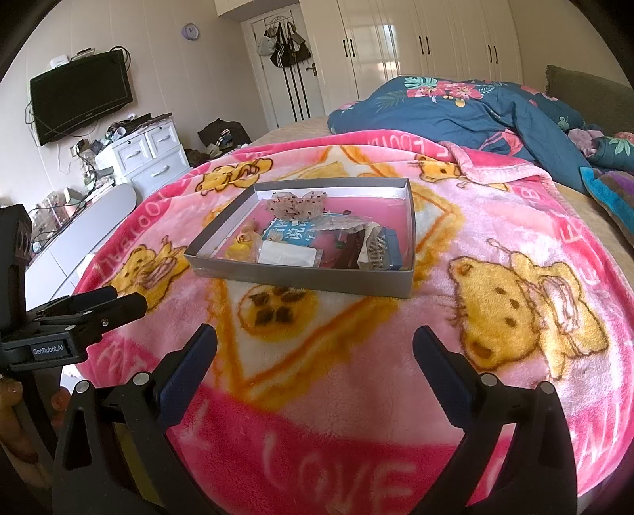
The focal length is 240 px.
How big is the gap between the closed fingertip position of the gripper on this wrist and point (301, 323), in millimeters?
111

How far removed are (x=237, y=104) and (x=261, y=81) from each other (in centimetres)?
68.5

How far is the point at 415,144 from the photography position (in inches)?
19.74

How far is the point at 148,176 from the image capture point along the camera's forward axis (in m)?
1.177

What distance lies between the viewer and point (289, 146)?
0.735 meters

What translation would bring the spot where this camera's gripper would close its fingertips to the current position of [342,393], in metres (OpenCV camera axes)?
(0.021, 0.070, 0.045)

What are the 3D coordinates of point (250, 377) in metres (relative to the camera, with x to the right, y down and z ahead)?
(-0.059, 0.106, 0.196)

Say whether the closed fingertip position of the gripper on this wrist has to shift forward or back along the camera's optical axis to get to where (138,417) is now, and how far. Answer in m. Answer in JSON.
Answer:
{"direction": "back", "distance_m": 0.084}

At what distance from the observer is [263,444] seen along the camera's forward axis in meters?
0.150

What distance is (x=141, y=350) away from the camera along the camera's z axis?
22.4 centimetres

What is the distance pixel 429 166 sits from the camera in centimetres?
45.5

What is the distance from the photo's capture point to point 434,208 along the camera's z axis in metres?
0.357

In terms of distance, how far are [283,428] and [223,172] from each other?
0.679 m

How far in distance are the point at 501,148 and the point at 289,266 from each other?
65.9cm

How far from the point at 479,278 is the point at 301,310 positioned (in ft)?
0.677

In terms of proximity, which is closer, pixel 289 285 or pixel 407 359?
pixel 407 359

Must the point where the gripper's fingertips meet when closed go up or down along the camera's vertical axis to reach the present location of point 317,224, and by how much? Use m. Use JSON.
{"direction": "up", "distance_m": 0.081}

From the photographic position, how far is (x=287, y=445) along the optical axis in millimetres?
148

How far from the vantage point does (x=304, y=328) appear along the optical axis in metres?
0.231

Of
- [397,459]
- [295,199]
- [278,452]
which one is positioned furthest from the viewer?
[295,199]

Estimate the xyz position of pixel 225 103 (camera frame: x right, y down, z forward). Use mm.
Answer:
(-1028, -1807, 2227)

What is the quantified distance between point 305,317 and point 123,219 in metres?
1.314

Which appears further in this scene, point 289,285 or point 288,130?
point 288,130

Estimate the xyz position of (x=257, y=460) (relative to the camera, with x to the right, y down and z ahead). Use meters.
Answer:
(-0.045, 0.157, 0.139)

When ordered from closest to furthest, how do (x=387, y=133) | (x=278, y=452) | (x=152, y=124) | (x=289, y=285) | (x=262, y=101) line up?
(x=278, y=452), (x=289, y=285), (x=387, y=133), (x=152, y=124), (x=262, y=101)

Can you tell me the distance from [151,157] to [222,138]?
0.883 m

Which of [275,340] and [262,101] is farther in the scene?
[262,101]
